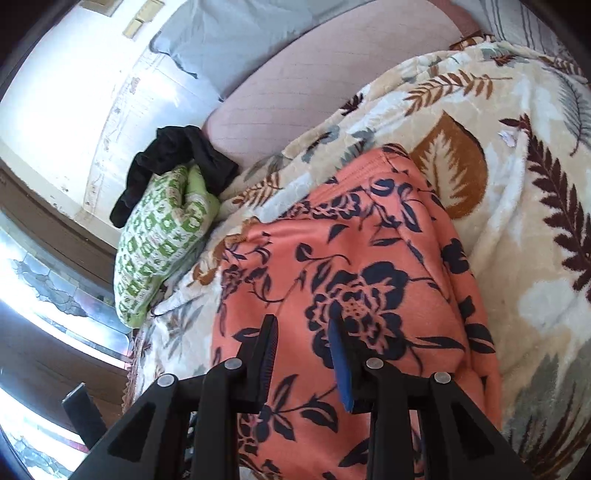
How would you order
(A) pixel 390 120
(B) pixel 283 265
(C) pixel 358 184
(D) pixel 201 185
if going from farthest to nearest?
(D) pixel 201 185 → (A) pixel 390 120 → (B) pixel 283 265 → (C) pixel 358 184

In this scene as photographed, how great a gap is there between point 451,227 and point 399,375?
118mm

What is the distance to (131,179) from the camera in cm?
49.2

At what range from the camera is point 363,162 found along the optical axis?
0.193 metres

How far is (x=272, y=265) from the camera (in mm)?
226

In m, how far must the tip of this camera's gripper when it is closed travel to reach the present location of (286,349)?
0.037

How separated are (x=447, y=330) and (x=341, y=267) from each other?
0.082 meters

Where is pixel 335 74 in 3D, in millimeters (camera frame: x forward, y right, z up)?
(316, 67, 351)

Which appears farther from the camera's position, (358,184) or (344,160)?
(344,160)

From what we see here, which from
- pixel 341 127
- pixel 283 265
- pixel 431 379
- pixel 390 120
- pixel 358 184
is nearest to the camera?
pixel 431 379

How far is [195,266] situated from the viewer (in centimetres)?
44.0

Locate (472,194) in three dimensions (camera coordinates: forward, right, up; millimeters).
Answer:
(152, 154, 58)

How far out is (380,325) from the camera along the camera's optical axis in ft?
0.388

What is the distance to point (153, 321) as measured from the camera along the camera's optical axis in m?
0.541

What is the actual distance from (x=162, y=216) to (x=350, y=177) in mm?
401

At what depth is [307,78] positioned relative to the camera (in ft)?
1.089

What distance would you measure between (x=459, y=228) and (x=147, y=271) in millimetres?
600

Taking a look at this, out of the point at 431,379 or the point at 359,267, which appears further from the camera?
the point at 359,267

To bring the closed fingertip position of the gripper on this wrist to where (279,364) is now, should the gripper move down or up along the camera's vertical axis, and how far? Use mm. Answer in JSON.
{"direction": "down", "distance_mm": 36}

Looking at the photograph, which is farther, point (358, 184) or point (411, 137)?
point (411, 137)

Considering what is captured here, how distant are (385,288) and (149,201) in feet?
1.783

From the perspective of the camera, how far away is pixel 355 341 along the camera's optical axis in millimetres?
92

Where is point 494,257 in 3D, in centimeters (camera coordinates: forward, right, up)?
(11.9, 14.1, 0.2)

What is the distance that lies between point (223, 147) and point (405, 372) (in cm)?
51.3

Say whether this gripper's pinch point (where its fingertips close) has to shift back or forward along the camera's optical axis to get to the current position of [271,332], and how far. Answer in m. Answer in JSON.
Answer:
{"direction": "back", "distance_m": 0.026}

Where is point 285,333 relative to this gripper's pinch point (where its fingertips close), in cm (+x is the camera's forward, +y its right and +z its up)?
(3.3, -1.2, -1.8)

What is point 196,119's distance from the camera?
2.006ft
